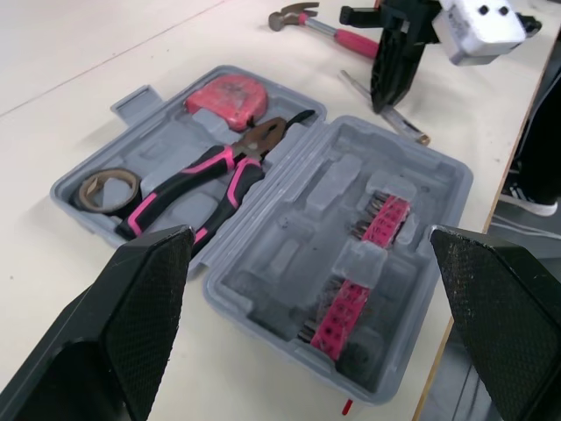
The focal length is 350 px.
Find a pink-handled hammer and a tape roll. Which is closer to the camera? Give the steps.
Pink-handled hammer: pixel (293, 17), depth ≈ 42.1 cm
Tape roll: pixel (82, 199), depth ≈ 23.8 cm
Compare the depths: 23.8 < 42.1
Closer to the camera: tape roll
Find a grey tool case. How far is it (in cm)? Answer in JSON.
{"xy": [273, 260], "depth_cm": 22.8}
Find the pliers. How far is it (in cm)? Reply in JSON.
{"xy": [242, 158], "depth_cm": 27.2}
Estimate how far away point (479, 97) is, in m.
0.371
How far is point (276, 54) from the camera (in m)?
0.386
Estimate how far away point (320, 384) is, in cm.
19.2
